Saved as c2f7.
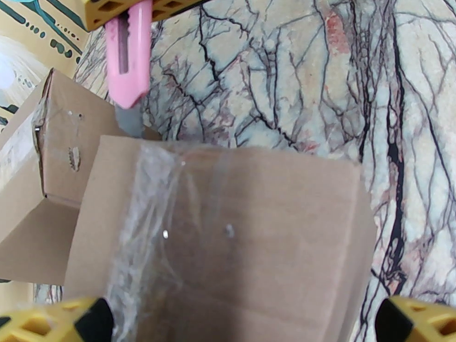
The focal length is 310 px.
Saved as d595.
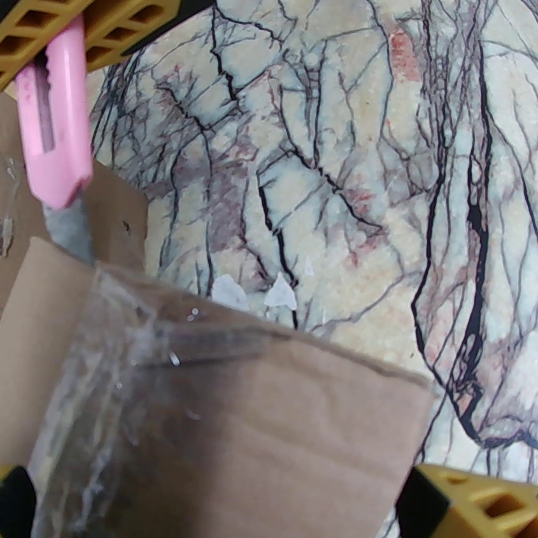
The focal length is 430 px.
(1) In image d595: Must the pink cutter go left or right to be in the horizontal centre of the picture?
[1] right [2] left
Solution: 1
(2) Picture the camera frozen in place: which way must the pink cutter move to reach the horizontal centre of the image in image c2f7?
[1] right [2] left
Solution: 1
